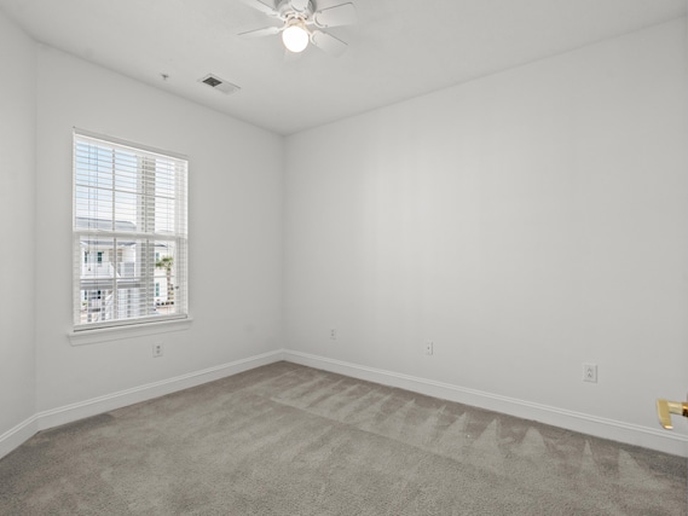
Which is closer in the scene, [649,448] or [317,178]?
[649,448]

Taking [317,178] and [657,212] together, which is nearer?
[657,212]

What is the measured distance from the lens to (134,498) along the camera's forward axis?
2.01 metres

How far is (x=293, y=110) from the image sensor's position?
13.2 feet

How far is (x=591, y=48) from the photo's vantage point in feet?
8.95

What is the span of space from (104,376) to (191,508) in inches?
68.3

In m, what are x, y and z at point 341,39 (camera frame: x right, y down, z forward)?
(-0.02, -1.57, 2.73)

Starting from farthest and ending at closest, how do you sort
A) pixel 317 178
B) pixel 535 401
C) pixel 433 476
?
1. pixel 317 178
2. pixel 535 401
3. pixel 433 476

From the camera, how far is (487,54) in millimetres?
2900

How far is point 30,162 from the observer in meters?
2.72

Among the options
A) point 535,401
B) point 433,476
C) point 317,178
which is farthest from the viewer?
point 317,178

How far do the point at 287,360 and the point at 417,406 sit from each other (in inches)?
77.6

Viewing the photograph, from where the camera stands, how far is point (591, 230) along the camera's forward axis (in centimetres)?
272

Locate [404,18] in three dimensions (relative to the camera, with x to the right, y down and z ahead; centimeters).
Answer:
(40, -158, 250)

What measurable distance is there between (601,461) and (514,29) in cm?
287

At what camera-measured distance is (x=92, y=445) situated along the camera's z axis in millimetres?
2564

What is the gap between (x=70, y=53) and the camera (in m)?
2.93

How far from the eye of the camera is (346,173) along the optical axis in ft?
13.8

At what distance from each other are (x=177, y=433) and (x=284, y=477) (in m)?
1.03

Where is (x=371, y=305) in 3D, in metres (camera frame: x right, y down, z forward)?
(0.29, 0.49, 3.97)

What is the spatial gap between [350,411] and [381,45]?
2862 millimetres

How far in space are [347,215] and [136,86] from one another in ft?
7.50

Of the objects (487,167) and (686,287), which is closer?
(686,287)
